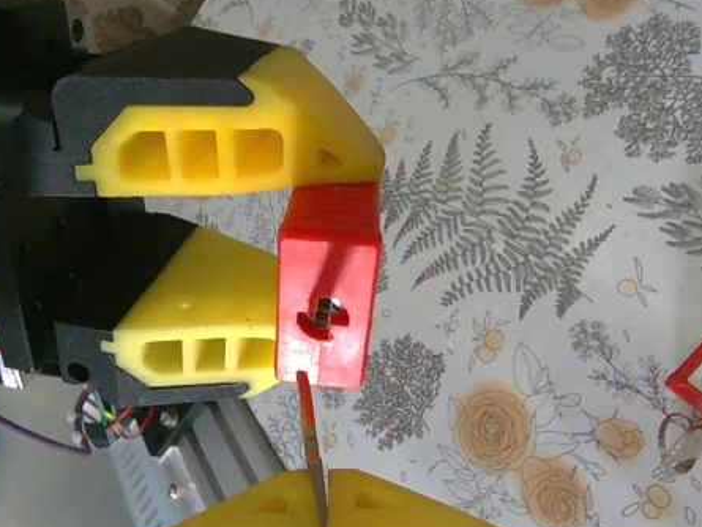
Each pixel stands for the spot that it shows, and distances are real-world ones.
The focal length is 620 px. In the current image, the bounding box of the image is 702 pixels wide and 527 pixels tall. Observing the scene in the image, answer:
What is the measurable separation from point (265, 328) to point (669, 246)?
0.202 m

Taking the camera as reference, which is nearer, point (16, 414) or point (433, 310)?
point (433, 310)

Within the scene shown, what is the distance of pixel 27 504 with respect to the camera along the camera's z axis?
21.69 inches

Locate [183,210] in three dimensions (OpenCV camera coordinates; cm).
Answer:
(-14.5, -4.6, 52.6)

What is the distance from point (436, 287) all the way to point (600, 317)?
89mm

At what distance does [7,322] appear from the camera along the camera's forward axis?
0.470ft

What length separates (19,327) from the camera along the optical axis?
0.470 ft

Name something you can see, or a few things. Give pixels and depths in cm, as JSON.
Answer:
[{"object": "counter", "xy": [563, 92], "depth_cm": 32.8}]

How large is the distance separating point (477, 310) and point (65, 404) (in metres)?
0.418

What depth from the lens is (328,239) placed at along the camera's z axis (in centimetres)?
11.8

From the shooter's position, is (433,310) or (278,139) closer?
(278,139)

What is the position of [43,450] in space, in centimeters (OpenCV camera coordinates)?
(-29.0, 17.6, 56.0)

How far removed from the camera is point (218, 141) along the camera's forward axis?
12.8cm

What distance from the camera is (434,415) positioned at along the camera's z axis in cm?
32.2

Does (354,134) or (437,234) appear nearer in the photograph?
(354,134)

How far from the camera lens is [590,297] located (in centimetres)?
29.0

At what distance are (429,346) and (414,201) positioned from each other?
0.291ft

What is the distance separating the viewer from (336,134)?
0.132m
